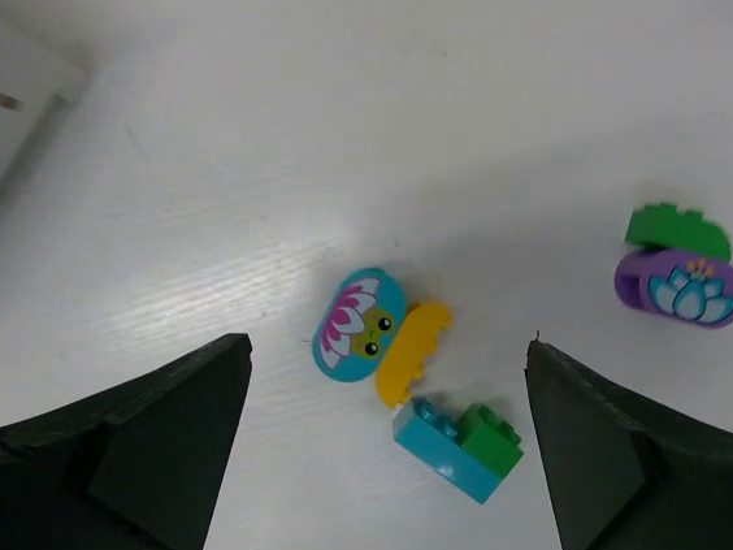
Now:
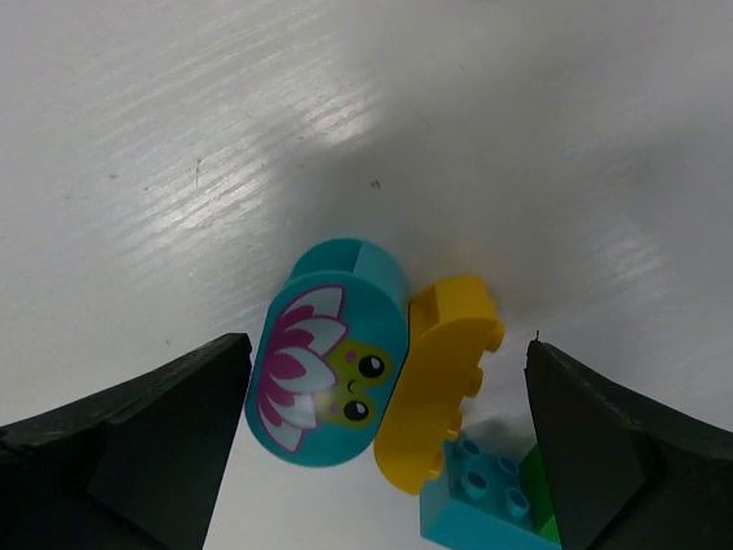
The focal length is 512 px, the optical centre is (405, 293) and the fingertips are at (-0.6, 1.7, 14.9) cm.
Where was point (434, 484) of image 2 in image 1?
[404, 405]
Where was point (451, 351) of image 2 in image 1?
[425, 323]
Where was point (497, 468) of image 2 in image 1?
[441, 415]
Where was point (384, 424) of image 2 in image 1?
[383, 360]
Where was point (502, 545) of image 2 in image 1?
[439, 451]
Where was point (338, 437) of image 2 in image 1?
[358, 363]
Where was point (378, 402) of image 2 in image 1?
[384, 345]
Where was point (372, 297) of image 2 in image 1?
[392, 287]
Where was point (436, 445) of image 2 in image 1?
[407, 379]
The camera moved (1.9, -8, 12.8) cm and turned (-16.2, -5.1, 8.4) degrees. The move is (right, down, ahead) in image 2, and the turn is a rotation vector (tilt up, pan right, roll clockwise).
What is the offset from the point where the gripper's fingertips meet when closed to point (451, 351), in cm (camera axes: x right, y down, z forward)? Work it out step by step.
In image 1: (425, 323)
Lens distortion: small
Without the rotation = (425, 323) rotated by (16.2, 5.1, -8.4) degrees = (466, 169)
Parallax in y = 169 - 351 = -182 px
Pixels from centre = 169 - 293 = -124 px
Depth = (focal length × move down - pixels from centre × move ahead) / parallax = (512 × (-8) - (-124) × 12.8) / (-182) = (-4096 - (-1587.2)) / (-182) = -2508.8 / (-182) = 13.8 cm
Right of the camera = (x - centre x) × depth / focal length = (451 - 405) × 13.8 / 512 = 1.2 cm
Down from the camera = (y - centre y) × depth / focal length = (351 - 293) × 13.8 / 512 = 1.6 cm
From the fingertips = (right, down, depth) - fingertips = (1.2, 1.6, 13.8) - (-0.6, 1.7, 14.9) = (1.8, -0.1, -1.1) cm
If I closed now, would that point be between the fingertips? yes
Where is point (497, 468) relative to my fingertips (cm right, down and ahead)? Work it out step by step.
In image 1: (441, 415)
Lens distortion: small
Without the rotation = (441, 415) rotated by (16.2, 5.1, -8.4) degrees = (493, 259)
Parallax in y = 259 - 468 = -209 px
Pixels from centre = 259 - 293 = -34 px
Depth = (focal length × move down - pixels from centre × move ahead) / parallax = (512 × (-8) - (-34) × 12.8) / (-209) = (-4096 - (-435.2)) / (-209) = -3660.8 / (-209) = 17.5 cm
Right of the camera = (x - centre x) × depth / focal length = (497 - 405) × 17.5 / 512 = 3.1 cm
Down from the camera = (y - centre y) × depth / focal length = (468 - 293) × 17.5 / 512 = 6.0 cm
From the fingertips = (right, down, depth) - fingertips = (3.1, 6.0, 17.5) - (-0.6, 1.7, 14.9) = (3.7, 4.3, 2.6) cm
If I closed now, would that point be between the fingertips? no
